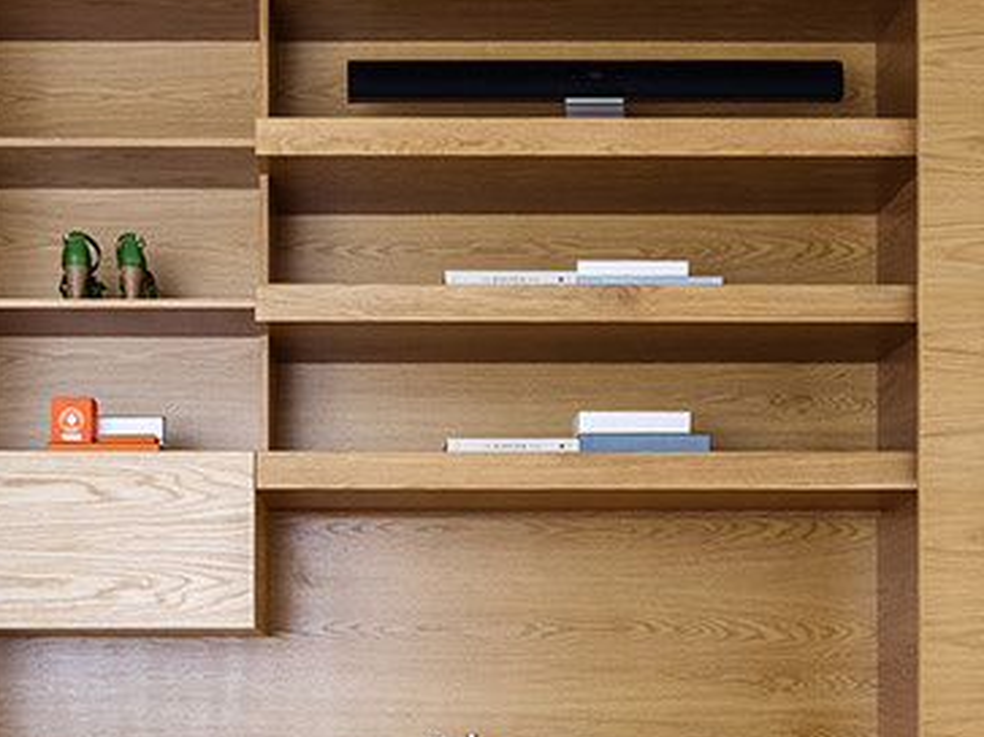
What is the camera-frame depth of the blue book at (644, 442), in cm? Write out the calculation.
Opposite edges: (577, 443), (710, 443)
Actual span across the line of sight ≈ 26.6 cm
Apparent span = 710 - 577 = 133 px
Focal length ≈ 1790 px
Depth = focal length · actual span / apparent span = 1790 · 26.6 / 133 = 358.0 cm
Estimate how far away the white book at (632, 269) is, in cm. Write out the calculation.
Opposite edges: (575, 271), (689, 271)
Actual span across the line of sight ≈ 22.8 cm
Apparent span = 689 - 575 = 114 px
Depth = focal length · actual span / apparent span = 1790 · 22.8 / 114 = 358.0 cm
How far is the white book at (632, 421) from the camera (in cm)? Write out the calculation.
Opposite edges: (573, 424), (692, 422)
Actual span across the line of sight ≈ 24.0 cm
Apparent span = √((692 - 573)² + (424 - 422)²) = 119 px
Depth = focal length · actual span / apparent span = 1790 · 24.0 / 119 = 361.0 cm
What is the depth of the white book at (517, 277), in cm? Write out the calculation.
Opposite edges: (443, 278), (576, 278)
Actual span across the line of sight ≈ 26.4 cm
Apparent span = 576 - 443 = 133 px
Depth = focal length · actual span / apparent span = 1790 · 26.4 / 133 = 355.3 cm
